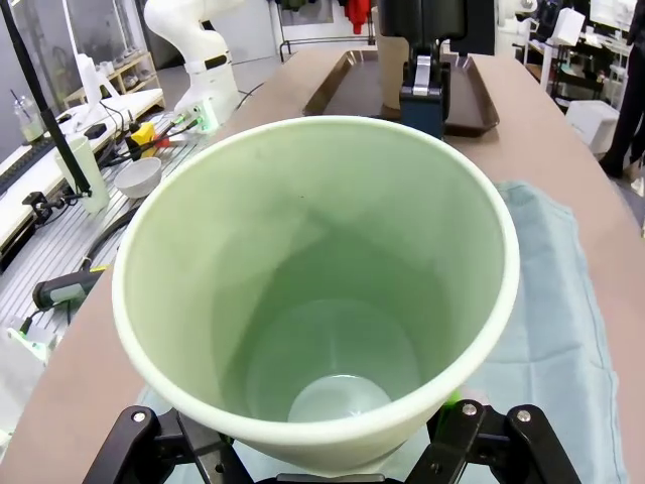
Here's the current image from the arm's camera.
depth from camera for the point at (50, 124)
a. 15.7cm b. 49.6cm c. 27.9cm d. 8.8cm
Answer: b
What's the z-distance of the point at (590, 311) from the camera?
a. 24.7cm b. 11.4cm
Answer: a
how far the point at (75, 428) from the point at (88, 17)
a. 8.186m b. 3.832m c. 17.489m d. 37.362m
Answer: b
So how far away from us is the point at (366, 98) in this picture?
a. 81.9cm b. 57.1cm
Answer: b
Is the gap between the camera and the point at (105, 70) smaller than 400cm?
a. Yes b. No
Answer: a
